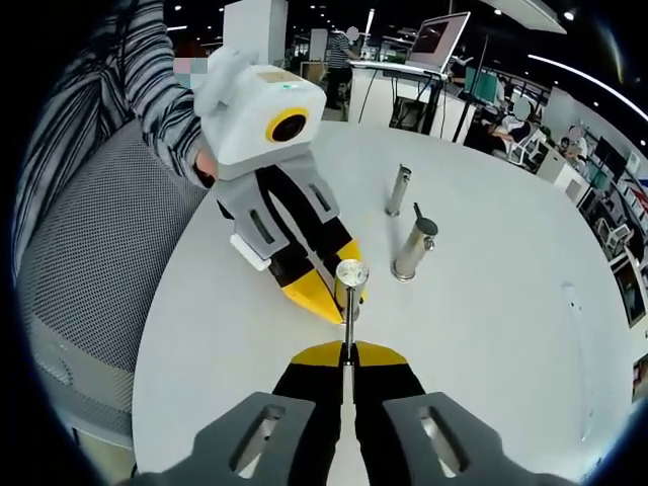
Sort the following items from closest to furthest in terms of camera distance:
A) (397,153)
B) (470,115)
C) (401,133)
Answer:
(397,153), (401,133), (470,115)

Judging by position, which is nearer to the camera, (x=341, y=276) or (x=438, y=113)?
(x=341, y=276)

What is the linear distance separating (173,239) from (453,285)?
1.126 feet

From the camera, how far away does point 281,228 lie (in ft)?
0.456

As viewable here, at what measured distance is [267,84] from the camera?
0.251ft

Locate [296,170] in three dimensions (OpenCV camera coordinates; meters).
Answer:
(-0.031, -0.060, 0.155)

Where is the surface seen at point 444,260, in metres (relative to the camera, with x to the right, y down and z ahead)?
(0.120, 0.014, 0.217)

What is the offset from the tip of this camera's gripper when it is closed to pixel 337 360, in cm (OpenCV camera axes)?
(-0.4, -1.1, -3.8)

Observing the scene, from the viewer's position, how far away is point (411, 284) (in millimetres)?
196

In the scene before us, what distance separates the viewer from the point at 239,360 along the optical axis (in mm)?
139

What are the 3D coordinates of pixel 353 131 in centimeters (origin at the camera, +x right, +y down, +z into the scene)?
(3.7, -25.7, 42.0)

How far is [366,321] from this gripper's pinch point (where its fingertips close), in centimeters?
5.0

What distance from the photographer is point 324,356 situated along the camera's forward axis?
0.092 meters

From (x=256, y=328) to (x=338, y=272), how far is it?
9.1 cm

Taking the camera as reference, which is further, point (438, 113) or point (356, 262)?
point (438, 113)

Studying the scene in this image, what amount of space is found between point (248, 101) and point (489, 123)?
2580 millimetres

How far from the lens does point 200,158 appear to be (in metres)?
0.127

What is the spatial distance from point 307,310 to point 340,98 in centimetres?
382.1

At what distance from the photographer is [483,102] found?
1072 millimetres

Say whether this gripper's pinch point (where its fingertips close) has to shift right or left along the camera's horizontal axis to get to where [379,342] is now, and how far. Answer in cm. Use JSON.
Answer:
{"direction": "right", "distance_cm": 3.0}

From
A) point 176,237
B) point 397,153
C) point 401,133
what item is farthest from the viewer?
point 401,133

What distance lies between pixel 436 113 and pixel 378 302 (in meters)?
2.065

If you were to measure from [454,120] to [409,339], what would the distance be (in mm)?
2115

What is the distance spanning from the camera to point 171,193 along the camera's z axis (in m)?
0.222

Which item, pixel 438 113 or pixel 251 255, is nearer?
pixel 251 255

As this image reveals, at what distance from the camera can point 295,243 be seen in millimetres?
140

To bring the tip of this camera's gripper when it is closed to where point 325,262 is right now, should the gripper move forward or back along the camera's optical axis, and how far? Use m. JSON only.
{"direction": "forward", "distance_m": 0.035}
